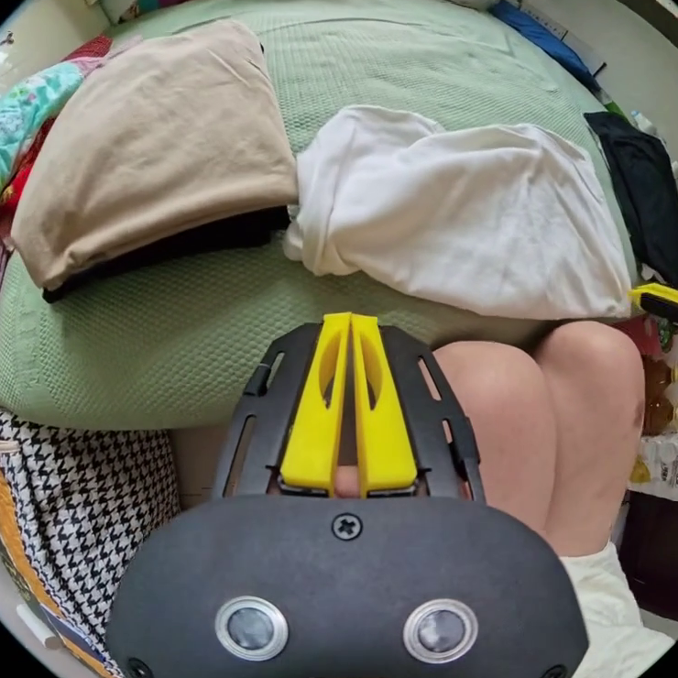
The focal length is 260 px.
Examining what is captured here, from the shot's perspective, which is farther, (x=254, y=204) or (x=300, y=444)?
(x=254, y=204)

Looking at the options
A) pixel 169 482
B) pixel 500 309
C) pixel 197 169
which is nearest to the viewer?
pixel 197 169

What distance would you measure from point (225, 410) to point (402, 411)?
0.191 metres

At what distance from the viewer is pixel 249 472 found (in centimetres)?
6.4

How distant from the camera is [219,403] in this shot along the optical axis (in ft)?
0.698

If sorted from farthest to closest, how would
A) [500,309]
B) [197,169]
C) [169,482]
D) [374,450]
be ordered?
1. [169,482]
2. [500,309]
3. [197,169]
4. [374,450]

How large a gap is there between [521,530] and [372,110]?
0.349 metres

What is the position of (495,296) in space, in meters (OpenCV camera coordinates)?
(0.139, -0.037, 0.201)

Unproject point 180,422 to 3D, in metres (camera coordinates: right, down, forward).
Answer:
(-0.160, 0.085, 0.224)

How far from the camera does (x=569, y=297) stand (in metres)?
0.207

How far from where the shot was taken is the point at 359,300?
0.693 ft

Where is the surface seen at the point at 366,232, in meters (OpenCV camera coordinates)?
(0.019, -0.076, 0.173)

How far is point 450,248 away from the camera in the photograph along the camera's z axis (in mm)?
194

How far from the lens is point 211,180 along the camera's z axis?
15.0cm

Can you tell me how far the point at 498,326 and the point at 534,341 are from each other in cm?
6.8

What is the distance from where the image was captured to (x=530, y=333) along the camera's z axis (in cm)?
23.4

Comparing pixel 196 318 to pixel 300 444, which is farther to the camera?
pixel 196 318

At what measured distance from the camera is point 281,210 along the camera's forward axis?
0.628 feet

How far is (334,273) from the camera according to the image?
191mm

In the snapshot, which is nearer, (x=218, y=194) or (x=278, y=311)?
(x=218, y=194)

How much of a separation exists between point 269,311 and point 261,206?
0.082 metres

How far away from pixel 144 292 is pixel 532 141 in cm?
43.8

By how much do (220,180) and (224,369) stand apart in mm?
147
